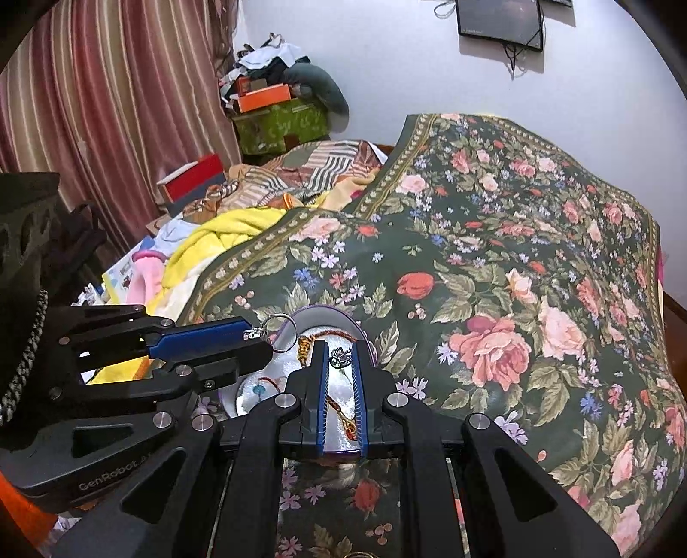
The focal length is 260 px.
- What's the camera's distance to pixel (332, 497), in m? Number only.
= 0.123
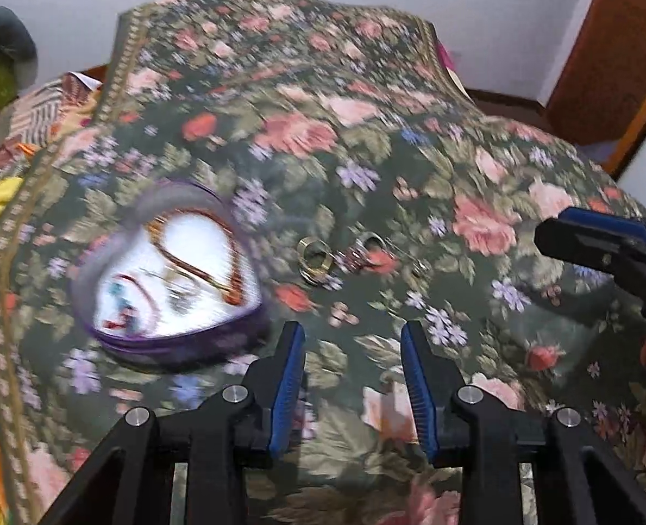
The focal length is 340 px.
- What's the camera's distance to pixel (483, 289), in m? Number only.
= 0.206
